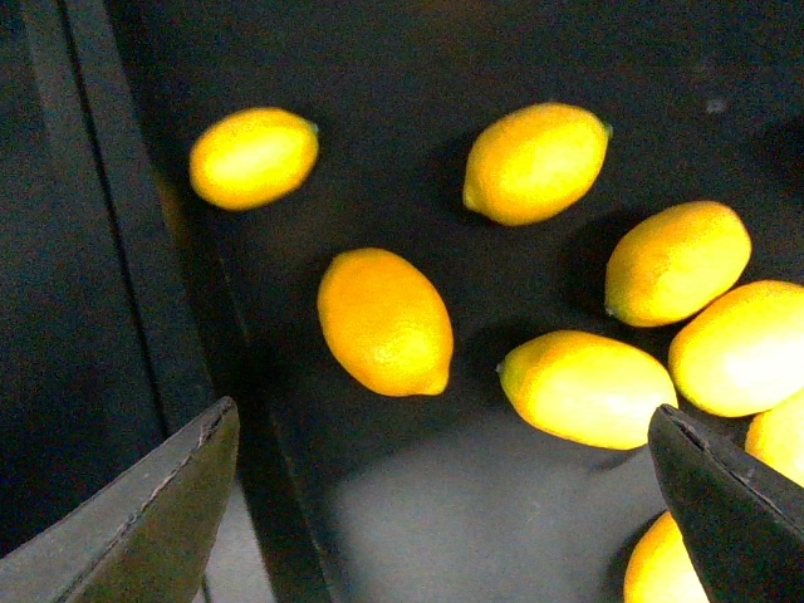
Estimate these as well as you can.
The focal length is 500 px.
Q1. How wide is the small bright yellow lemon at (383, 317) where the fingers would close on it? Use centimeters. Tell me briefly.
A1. Probably around 6.4 cm.

